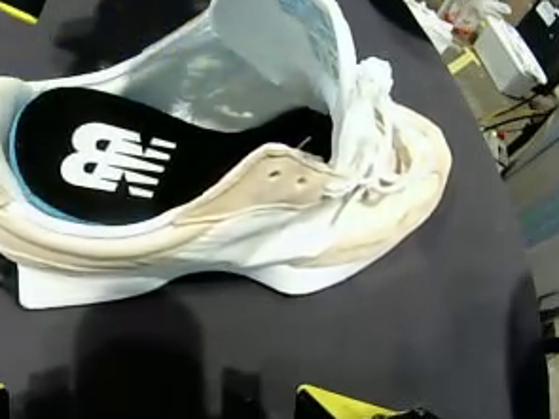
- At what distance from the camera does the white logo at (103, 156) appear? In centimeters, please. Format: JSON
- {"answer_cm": 14.8}
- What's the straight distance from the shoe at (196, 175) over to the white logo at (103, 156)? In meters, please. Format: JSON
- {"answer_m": 0.049}
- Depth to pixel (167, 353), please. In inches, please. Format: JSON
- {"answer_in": 7.9}
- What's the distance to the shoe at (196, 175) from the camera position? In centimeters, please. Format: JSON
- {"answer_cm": 18.7}
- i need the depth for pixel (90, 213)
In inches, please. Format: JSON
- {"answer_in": 5.3}
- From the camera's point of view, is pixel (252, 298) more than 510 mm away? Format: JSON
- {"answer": false}
